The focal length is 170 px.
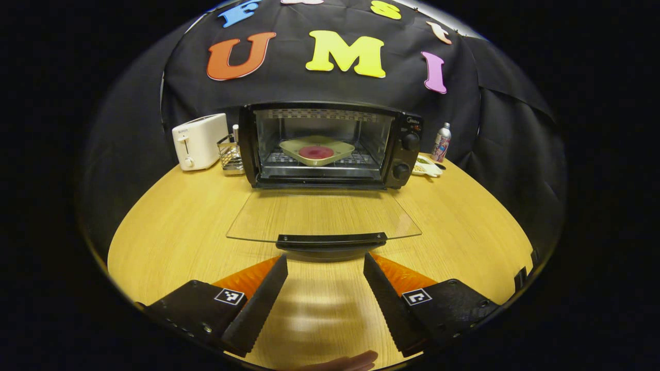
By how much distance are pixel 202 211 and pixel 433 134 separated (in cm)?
93.7

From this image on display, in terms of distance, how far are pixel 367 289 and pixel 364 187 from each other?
21.7cm

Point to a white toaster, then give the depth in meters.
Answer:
(200,141), 0.326 meters

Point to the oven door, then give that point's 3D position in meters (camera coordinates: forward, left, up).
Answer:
(322,217), at (0.273, 0.009, -0.055)

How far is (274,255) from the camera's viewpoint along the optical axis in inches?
7.93

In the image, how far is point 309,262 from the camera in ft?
0.652

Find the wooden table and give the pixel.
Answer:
(180, 217)

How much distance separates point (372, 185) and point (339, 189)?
70 mm

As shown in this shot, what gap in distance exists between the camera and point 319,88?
1.706 feet

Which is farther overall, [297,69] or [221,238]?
[297,69]

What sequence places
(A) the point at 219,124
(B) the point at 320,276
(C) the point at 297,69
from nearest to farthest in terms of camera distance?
(B) the point at 320,276, (A) the point at 219,124, (C) the point at 297,69

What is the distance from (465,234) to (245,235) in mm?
414

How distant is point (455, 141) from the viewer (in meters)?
0.679

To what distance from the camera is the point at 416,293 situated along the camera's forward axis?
2.54 inches

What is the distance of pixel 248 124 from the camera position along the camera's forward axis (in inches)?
9.21

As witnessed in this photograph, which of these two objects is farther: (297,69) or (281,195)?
(297,69)

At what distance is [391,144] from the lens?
0.279m

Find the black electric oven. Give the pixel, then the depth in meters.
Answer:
(330, 144), 0.387 meters

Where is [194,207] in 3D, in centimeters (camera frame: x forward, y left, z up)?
(25.6, 27.6, -4.6)

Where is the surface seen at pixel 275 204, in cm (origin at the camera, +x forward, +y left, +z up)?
(29.4, 9.7, -3.3)

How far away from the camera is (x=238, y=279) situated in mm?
90
